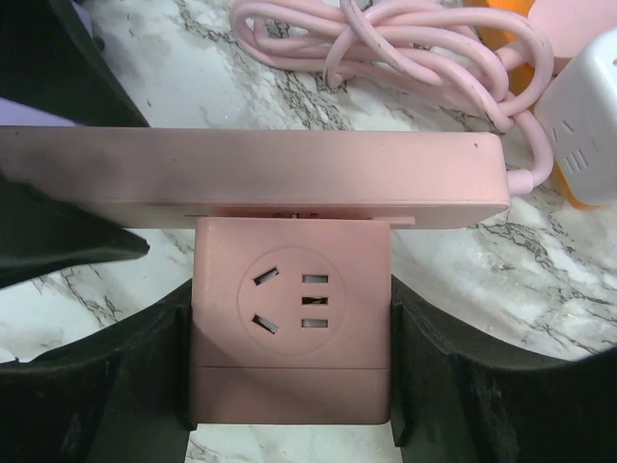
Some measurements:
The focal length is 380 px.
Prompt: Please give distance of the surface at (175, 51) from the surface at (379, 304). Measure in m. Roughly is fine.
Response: 0.24 m

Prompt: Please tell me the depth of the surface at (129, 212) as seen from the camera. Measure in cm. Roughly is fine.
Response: 13 cm

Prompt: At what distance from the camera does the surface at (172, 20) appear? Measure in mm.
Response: 266 mm

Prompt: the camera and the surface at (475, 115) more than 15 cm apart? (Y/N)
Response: Y

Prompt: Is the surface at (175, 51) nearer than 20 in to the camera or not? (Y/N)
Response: Y

